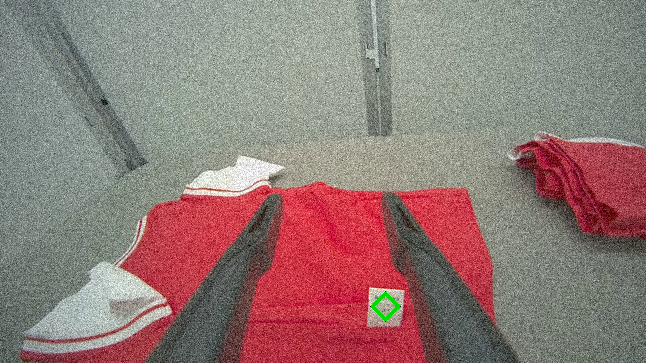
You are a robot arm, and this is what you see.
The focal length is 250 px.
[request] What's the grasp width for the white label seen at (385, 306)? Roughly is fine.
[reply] ~1 in.
